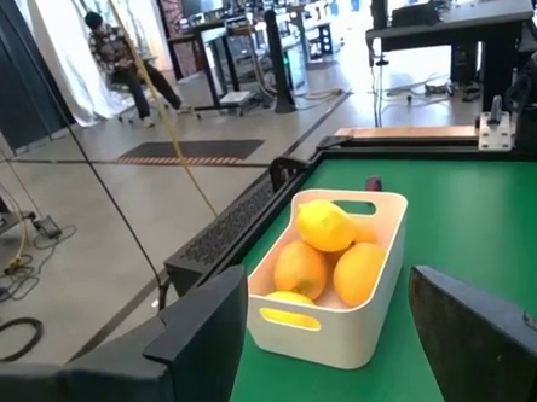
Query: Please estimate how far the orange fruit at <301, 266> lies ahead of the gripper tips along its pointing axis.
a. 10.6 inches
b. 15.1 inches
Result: a
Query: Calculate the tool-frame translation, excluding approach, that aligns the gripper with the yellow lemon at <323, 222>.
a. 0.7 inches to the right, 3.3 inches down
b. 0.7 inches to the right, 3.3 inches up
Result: a
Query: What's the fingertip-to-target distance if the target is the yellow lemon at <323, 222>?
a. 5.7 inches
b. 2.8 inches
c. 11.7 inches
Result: c
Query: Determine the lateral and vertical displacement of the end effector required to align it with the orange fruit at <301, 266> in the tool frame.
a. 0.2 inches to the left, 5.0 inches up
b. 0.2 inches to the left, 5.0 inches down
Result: b
